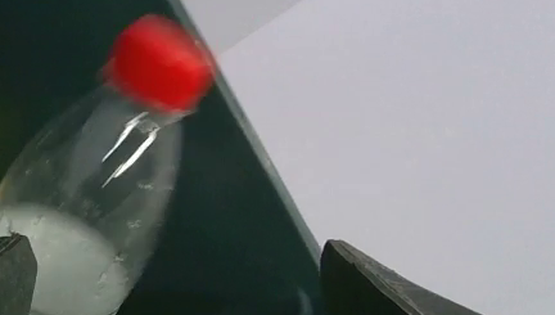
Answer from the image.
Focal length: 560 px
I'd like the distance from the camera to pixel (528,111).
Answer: 71.9 centimetres
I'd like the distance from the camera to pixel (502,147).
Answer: 73.5 centimetres
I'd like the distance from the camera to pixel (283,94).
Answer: 80.4 centimetres
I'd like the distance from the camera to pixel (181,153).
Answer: 28.3 centimetres
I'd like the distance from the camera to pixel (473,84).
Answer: 73.1 centimetres
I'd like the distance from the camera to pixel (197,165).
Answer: 28.2 centimetres
